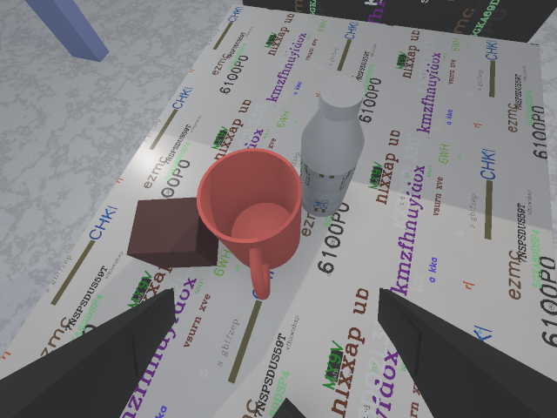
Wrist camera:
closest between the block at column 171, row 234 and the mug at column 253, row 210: The block
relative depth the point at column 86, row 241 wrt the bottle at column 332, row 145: 12.4 cm
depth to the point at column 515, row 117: 35.3 cm
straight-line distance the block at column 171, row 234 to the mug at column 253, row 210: 10.6 cm
